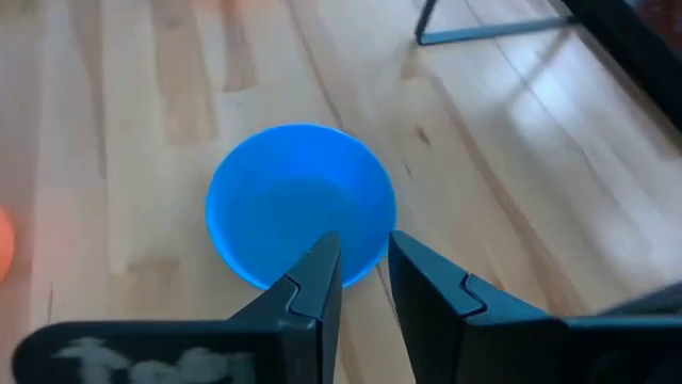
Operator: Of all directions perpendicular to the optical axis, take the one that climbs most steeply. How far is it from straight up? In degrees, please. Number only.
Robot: 62
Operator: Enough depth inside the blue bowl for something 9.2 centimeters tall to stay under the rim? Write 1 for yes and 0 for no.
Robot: 0
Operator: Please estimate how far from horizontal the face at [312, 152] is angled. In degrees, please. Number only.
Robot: 69
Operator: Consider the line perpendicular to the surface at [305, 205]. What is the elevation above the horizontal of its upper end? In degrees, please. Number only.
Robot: 88
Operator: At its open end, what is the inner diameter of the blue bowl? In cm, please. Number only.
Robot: 11.1
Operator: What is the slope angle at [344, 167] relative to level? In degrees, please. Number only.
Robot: 69
